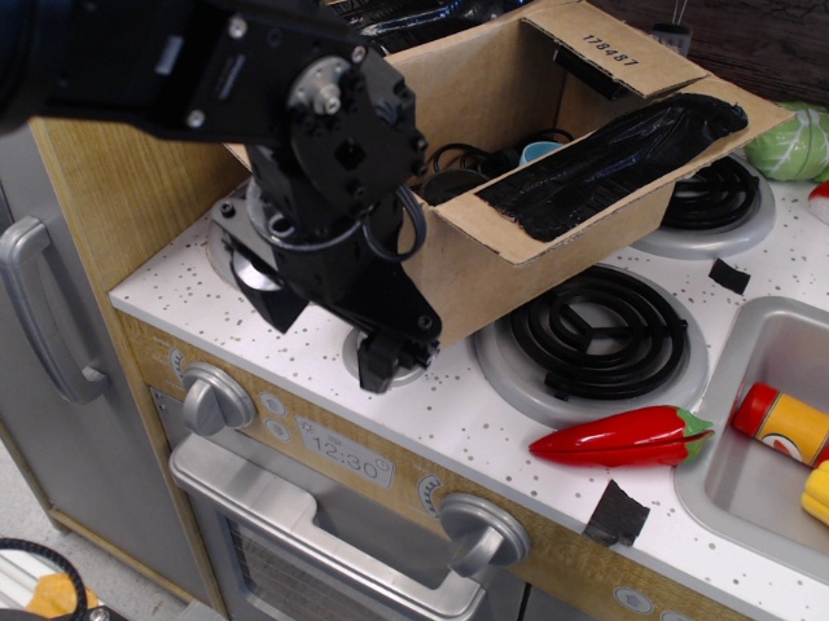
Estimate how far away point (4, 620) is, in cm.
26.1
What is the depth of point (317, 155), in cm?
20.4
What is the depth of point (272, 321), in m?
0.35
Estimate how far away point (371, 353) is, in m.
0.30
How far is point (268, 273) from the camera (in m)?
0.32
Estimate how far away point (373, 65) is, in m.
0.23
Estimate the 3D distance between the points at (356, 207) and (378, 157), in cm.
1.9
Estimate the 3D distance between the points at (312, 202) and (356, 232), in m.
0.02
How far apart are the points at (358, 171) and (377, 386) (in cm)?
12.6
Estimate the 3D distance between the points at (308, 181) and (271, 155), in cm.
1.3
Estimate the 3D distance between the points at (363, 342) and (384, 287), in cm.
2.4
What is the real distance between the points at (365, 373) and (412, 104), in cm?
12.6
